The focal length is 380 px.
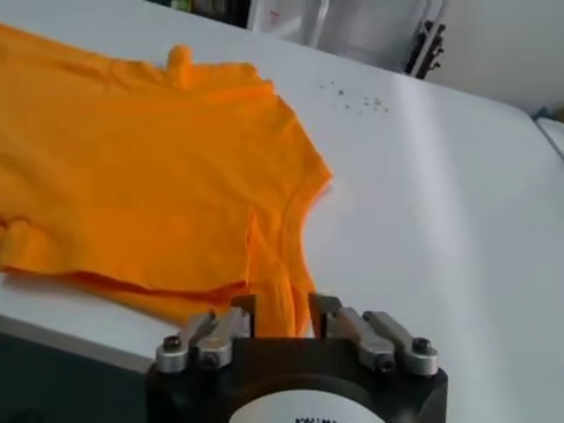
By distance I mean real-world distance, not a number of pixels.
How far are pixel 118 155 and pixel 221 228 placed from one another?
0.126 metres

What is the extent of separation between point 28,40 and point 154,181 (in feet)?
0.990

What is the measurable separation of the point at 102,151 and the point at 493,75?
2076 mm

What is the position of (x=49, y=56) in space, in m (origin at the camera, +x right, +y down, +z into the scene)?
(-0.278, -0.185, 0.436)

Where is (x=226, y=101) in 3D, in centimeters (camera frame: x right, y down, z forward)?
(-6.7, -13.3, 45.4)

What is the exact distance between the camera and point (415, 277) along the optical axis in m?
0.320

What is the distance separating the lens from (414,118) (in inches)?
21.63

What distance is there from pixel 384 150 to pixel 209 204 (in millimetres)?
245

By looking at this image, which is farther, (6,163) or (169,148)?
(169,148)

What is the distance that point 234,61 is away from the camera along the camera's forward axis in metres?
0.550

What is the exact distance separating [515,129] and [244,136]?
18.23 inches

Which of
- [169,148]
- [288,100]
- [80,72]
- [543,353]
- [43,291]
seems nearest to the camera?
[43,291]

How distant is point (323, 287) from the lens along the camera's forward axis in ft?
0.947

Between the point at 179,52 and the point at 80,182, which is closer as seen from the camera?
the point at 80,182

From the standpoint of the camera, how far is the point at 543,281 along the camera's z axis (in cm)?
35.6

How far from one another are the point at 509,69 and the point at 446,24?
1.315 feet

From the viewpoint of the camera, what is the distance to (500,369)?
274mm

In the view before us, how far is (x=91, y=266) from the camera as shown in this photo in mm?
249

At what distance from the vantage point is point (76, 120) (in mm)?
361

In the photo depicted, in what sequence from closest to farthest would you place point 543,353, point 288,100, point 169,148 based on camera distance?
point 543,353
point 169,148
point 288,100

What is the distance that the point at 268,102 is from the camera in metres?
0.467

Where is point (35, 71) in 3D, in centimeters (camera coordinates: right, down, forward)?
(-27.7, -15.6, 40.7)
